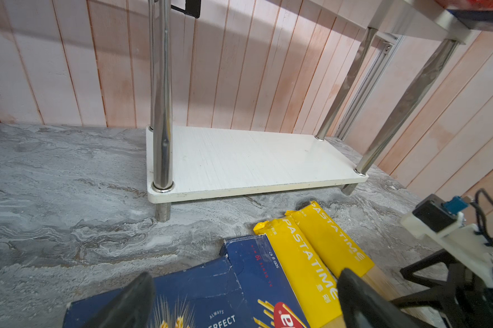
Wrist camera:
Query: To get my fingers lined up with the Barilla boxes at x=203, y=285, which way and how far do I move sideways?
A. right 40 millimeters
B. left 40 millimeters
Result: B
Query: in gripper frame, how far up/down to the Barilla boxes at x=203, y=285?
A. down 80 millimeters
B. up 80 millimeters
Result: A
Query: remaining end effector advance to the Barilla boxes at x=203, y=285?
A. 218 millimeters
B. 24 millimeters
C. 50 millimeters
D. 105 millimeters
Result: C
